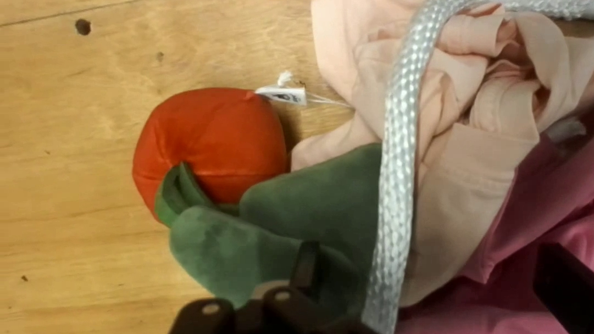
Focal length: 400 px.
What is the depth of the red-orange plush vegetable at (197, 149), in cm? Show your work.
True size ≈ 7.5 cm
Edge pixels: (133, 160), (282, 135)
Size in the image = √((282 − 133)² + (160 − 135)²) = 151 px
Depth = focal length × true size ÷ size in the image = 400 × 7.5 ÷ 151 = 19.9 cm
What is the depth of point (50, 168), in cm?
26.7
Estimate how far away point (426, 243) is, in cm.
16.9
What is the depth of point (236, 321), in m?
0.11
